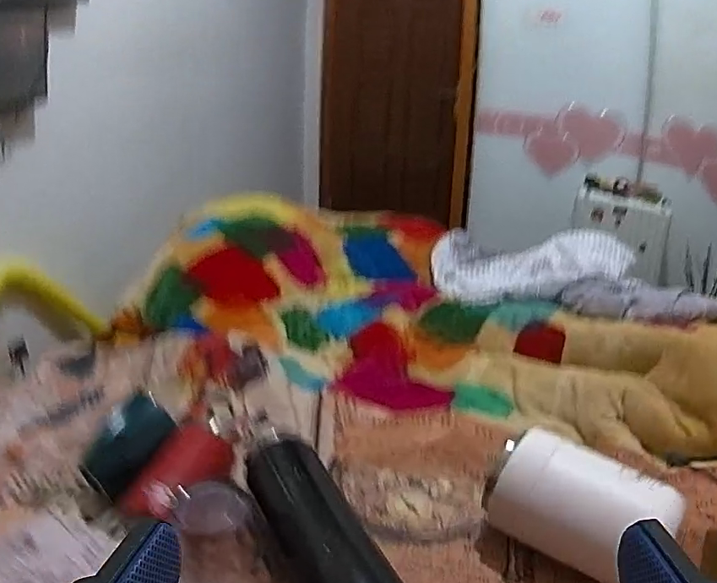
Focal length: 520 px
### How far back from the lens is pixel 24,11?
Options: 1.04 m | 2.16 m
1.04 m

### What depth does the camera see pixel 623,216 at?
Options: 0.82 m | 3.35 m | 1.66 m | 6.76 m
1.66 m

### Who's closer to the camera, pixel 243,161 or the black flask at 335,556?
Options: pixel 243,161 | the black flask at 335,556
the black flask at 335,556

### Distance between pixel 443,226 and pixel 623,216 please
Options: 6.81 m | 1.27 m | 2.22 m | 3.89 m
1.27 m

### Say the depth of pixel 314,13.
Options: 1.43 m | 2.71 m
2.71 m

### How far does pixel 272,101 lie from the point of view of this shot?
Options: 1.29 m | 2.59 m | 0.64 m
2.59 m

